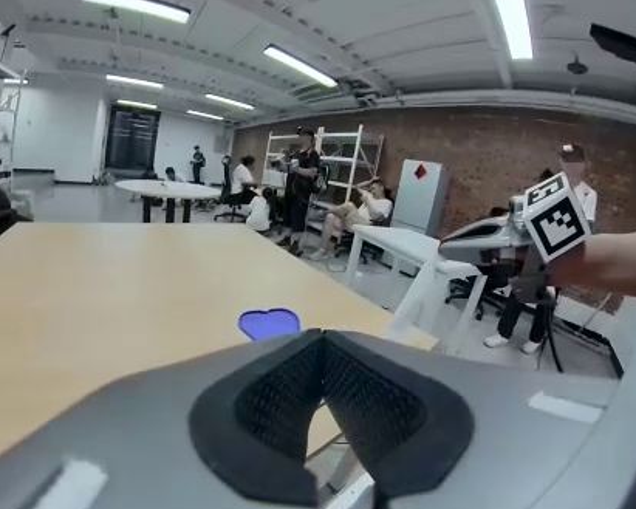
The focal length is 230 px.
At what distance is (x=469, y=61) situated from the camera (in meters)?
2.033

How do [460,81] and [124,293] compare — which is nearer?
[124,293]

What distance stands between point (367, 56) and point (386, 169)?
6.202 ft

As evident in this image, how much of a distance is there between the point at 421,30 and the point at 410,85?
158.6 cm

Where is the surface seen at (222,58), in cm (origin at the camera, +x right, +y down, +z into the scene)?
(-174.3, -344.1, 308.5)

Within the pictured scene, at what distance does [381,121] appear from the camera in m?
3.764

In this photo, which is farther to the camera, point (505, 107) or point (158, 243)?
point (505, 107)

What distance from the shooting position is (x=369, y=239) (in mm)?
1624

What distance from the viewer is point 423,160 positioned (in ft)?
10.913

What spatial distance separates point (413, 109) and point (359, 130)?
106.3 cm

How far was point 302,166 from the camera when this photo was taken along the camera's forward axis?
105.05 inches

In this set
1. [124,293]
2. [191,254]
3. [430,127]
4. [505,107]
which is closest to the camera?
[124,293]

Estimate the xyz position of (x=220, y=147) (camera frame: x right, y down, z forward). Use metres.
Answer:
(-2.502, -2.661, 5.256)

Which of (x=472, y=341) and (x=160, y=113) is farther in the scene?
(x=160, y=113)

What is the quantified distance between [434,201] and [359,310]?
266.1 cm

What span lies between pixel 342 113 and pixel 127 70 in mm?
5017

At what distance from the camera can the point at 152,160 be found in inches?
194.42

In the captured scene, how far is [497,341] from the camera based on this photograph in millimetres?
1789

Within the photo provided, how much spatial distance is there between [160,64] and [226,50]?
5.972ft

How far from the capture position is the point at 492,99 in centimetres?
219.9

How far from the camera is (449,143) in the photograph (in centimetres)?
297.4

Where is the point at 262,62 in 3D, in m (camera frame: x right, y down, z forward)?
(-1.010, -3.376, 3.239)

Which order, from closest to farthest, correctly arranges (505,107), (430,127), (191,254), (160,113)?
(191,254), (505,107), (430,127), (160,113)
